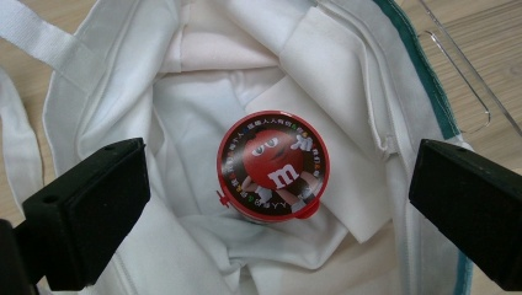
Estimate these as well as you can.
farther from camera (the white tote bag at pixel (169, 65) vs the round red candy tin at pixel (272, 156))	white tote bag
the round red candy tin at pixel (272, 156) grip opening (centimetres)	6
